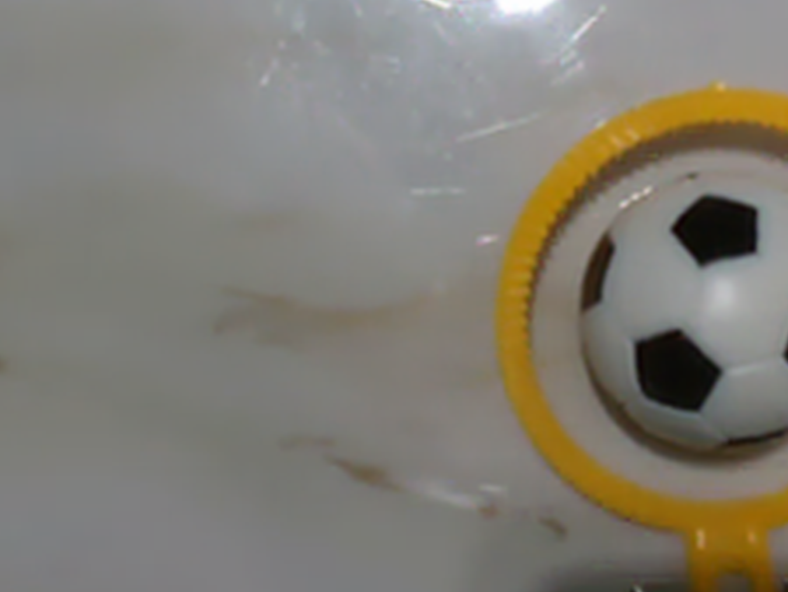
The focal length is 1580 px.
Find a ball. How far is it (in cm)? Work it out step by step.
Location: (716, 288)
Endpoints: (717, 176), (717, 450)
Size in pixels = 450 - 176 = 274 px
Physical size ≈ 3.3 cm
Distance = focal length × physical size / size in pixels = 1580 × 3.3 / 274 = 19.0 cm
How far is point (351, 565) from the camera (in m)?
0.221
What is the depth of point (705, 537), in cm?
21.7
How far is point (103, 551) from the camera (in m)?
0.222
